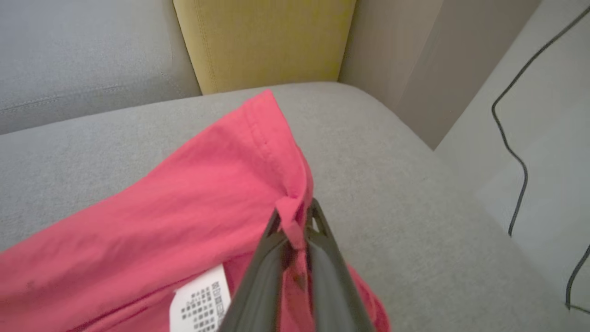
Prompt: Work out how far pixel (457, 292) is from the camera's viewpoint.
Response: about 194mm

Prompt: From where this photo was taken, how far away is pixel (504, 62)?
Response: about 432mm

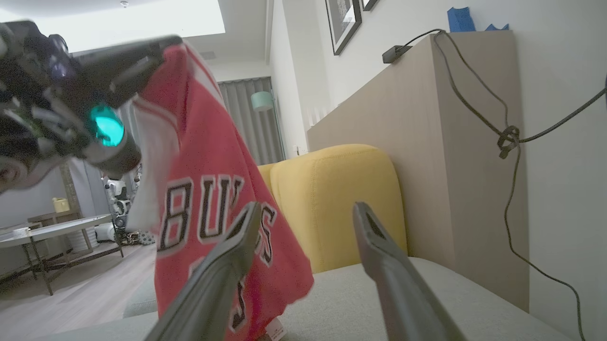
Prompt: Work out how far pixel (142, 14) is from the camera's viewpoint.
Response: about 2360mm

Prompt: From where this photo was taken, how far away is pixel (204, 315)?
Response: about 62mm

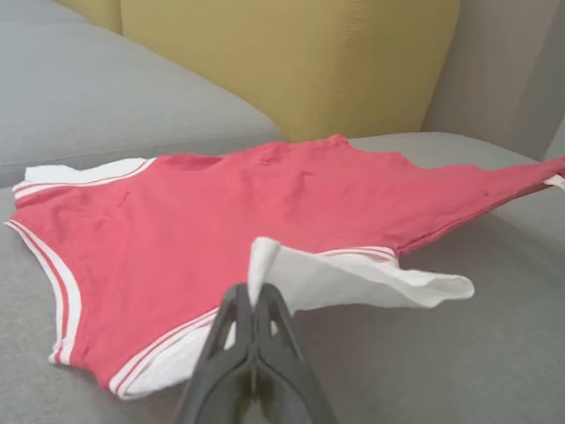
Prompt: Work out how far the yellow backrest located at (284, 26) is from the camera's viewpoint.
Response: about 810mm

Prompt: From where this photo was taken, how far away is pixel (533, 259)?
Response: about 403mm

